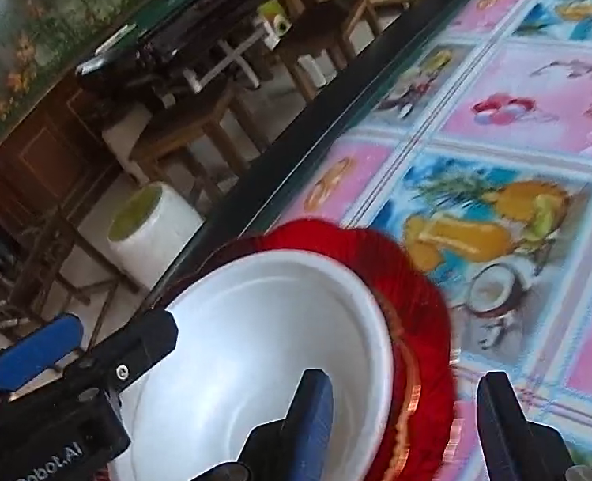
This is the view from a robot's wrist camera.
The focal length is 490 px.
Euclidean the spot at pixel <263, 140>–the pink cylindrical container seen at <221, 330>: not in frame
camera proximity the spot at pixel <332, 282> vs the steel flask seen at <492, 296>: not in the image
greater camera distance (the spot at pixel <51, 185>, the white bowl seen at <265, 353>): the spot at pixel <51, 185>
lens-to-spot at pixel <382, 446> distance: 6.2 inches
